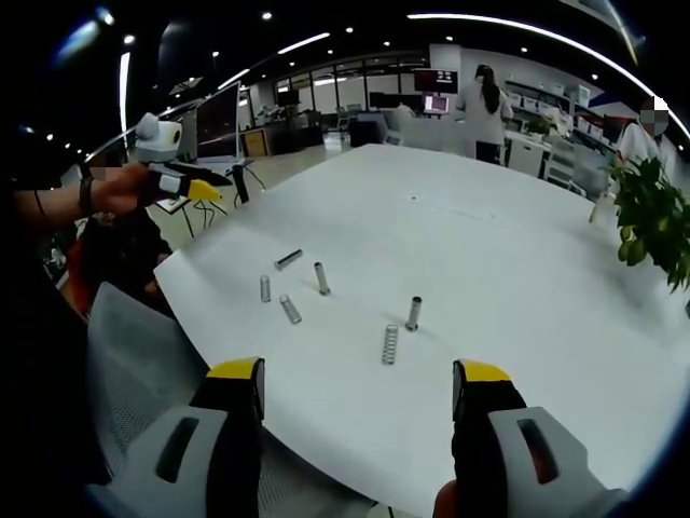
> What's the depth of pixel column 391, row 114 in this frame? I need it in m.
2.34
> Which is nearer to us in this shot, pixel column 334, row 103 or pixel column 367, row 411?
pixel column 367, row 411
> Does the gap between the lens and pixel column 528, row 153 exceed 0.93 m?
Yes.
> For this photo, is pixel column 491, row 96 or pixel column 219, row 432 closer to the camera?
pixel column 219, row 432
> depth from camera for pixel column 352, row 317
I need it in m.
0.32
